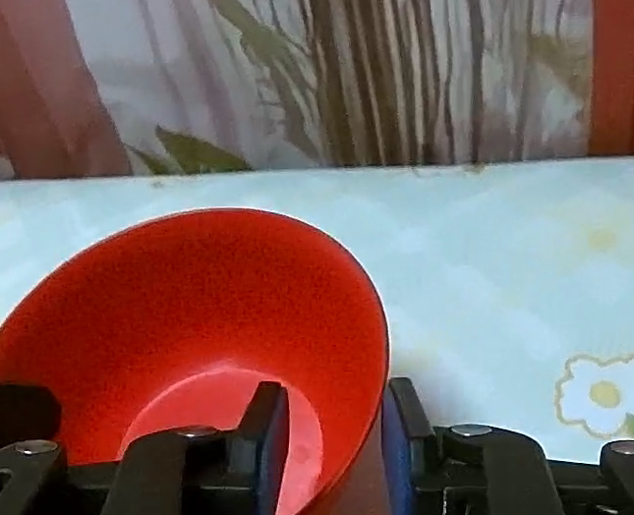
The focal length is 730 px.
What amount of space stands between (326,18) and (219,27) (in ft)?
0.202

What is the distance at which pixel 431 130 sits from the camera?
386mm

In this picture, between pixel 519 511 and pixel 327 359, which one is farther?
pixel 327 359

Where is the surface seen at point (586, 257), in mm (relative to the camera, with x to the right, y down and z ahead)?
(105, 1, 274)

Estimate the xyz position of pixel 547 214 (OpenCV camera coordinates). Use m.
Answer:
(0.097, -0.018, 0.299)

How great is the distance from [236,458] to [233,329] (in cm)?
10.9

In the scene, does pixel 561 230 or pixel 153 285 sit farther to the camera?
pixel 561 230

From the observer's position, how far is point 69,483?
0.293 ft

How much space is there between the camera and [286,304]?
0.195 meters

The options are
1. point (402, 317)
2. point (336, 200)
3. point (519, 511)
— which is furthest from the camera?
point (336, 200)

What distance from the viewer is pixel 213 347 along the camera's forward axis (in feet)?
0.692

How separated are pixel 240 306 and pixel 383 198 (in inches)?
5.62

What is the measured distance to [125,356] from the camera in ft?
0.680

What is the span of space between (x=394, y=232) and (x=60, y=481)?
0.235m

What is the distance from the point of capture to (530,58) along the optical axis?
12.95 inches

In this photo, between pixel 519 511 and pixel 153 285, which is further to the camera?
pixel 153 285

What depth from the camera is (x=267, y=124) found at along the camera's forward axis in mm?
419

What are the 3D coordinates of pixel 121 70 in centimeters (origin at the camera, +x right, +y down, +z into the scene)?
(-11.7, -11.1, 41.8)

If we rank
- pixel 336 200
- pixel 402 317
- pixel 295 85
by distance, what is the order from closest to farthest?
1. pixel 402 317
2. pixel 336 200
3. pixel 295 85

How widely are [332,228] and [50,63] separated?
232mm

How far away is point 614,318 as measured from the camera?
0.247m

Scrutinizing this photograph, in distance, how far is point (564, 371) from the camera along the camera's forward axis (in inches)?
9.29

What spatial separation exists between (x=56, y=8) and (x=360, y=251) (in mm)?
244
